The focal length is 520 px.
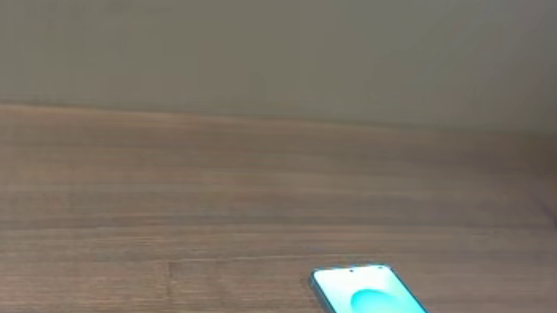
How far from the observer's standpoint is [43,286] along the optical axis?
323 mm

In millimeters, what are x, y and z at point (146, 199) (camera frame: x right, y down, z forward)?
(-117, 38, 443)

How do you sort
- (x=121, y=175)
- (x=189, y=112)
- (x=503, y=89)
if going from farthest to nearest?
(x=503, y=89), (x=189, y=112), (x=121, y=175)

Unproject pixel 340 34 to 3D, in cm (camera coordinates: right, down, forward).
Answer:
(7.1, -14.6, 64.1)

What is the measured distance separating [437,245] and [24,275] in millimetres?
348

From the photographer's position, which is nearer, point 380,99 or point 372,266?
point 372,266

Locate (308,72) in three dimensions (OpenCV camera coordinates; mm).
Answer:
(34, -103, 653)

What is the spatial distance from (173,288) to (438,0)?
1.609 feet

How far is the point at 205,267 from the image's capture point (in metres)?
0.38

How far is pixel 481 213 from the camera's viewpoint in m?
0.55

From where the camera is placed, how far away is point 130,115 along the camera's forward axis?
1.941 feet

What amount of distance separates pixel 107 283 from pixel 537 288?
13.75 inches

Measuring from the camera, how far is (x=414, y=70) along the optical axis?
0.70 metres

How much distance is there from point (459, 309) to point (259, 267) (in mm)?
153

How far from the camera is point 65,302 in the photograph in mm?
317

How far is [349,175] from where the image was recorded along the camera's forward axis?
0.57 meters

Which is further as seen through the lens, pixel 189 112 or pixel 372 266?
pixel 189 112

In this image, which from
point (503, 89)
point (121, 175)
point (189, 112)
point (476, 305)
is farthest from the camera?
point (503, 89)

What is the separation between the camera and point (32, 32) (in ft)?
1.73

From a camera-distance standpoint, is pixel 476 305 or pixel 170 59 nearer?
pixel 476 305

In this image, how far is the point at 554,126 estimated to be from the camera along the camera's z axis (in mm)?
822

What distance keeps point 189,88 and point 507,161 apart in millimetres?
410

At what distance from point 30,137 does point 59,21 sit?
131 millimetres
